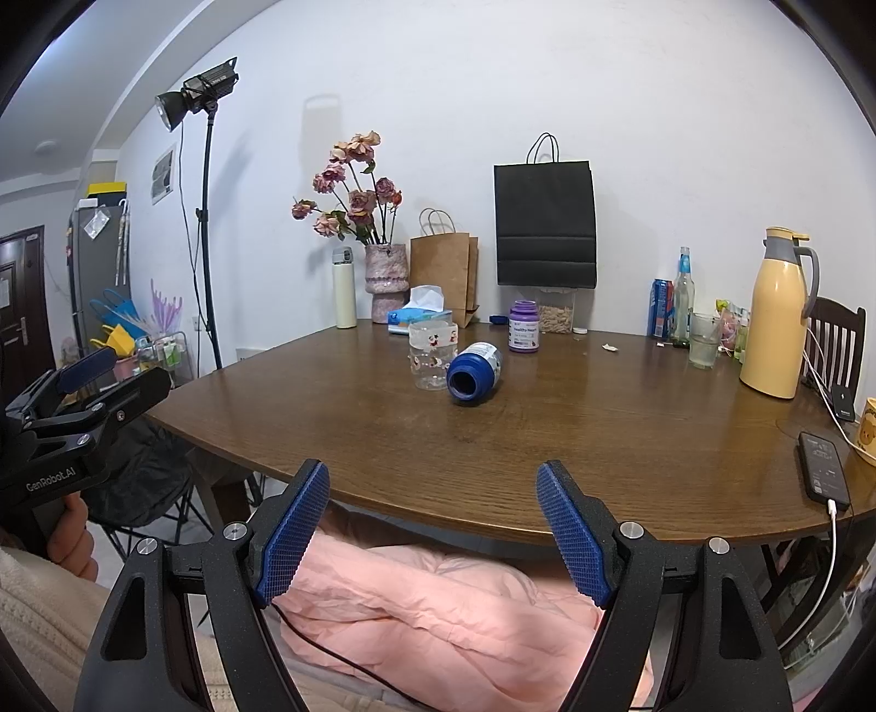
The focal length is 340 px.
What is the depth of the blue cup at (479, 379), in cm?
43.8
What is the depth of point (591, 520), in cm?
7.6
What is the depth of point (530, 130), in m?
0.76
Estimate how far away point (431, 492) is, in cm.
26.4
